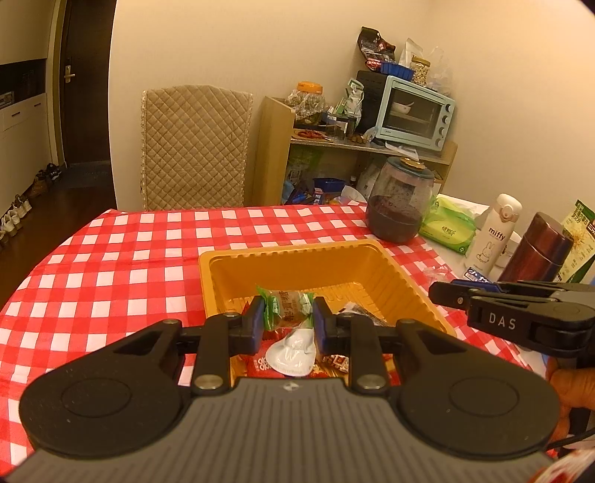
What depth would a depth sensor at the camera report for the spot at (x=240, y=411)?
~50 millimeters

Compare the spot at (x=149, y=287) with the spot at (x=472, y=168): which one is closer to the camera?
the spot at (x=149, y=287)

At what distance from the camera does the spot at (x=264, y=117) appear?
~1176 millimeters

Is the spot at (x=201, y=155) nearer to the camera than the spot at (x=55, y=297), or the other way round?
the spot at (x=55, y=297)

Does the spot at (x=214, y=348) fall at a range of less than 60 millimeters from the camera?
no

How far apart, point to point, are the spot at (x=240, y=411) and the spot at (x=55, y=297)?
~413 millimeters

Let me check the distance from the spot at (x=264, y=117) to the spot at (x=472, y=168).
~1031 millimeters

